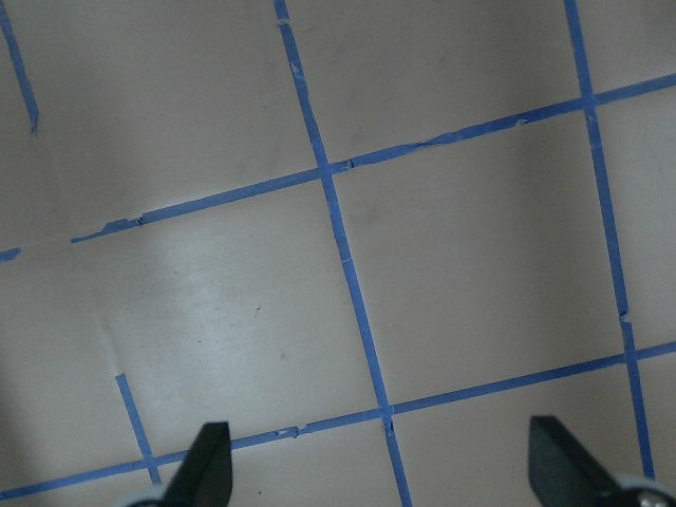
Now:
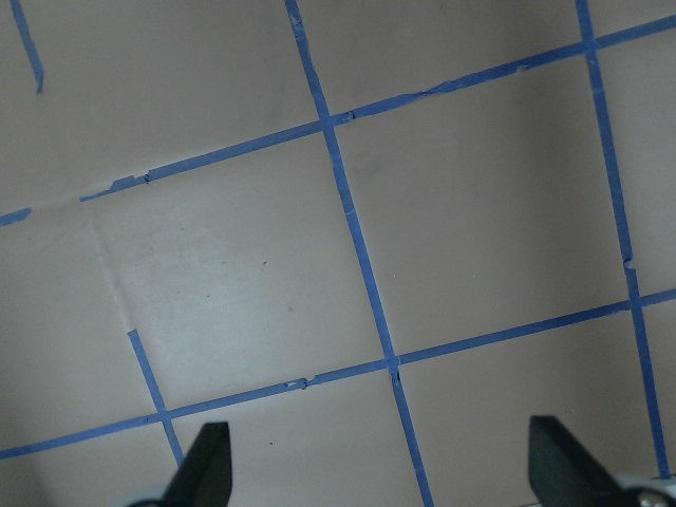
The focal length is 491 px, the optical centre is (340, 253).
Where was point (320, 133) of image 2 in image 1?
[318, 181]
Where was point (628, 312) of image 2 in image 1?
[624, 365]
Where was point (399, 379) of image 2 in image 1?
[393, 429]
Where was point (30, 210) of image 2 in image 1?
[20, 250]
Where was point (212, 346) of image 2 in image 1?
[202, 392]
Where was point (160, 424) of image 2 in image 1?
[145, 470]
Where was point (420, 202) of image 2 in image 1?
[418, 251]
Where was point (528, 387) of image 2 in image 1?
[523, 439]
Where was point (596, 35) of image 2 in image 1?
[595, 91]
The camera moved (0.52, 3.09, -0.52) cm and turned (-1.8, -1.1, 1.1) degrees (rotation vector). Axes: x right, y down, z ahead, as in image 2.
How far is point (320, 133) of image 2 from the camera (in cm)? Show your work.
In image 1: (318, 181)
Lens distortion: small
With the camera's turn undone = (318, 181) rotated by (1.8, 1.1, -1.1) degrees = (326, 166)
Disparity in y = 166 - 133 = 33 px
Pixels from centre = 166 - 253 = -87 px
Depth = (focal length * move down - pixels from centre * move ahead) / disparity = (491 * 3.09 - (-87) * (-0.52)) / 33 = (1517.19 - 45.24) / 33 = 1471.95 / 33 = 44.6 cm
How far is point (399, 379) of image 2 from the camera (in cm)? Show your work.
In image 1: (393, 429)
Lens distortion: small
With the camera's turn undone = (393, 429) rotated by (1.8, 1.1, -1.1) degrees = (405, 411)
Disparity in y = 411 - 379 = 32 px
Pixels from centre = 411 - 253 = 158 px
Depth = (focal length * move down - pixels from centre * move ahead) / disparity = (491 * 3.09 - 158 * (-0.52)) / 32 = (1517.19 - (-82.16)) / 32 = 1599.35 / 32 = 50.0 cm
